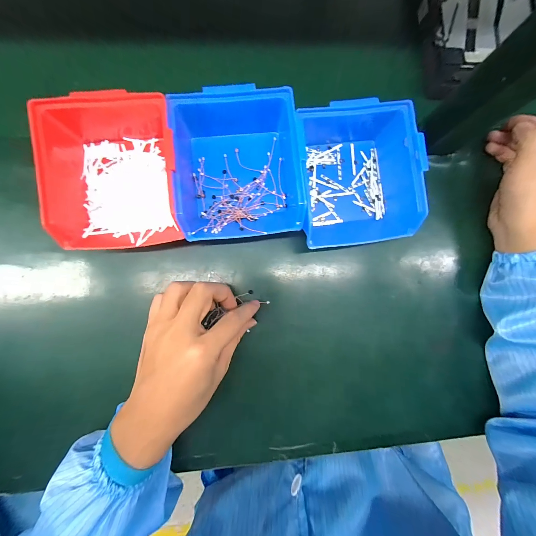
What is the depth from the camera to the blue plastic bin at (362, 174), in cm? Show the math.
Edges: (365, 98), (365, 244)
Physical span across the line of sight ~ 16.1 cm
Span in the image = 244 - 98 = 146 px
Focal length ~ 240 px
Distance from the camera = focal length * physical span / span in the image = 240 * 16.1 / 146 = 26.5 cm
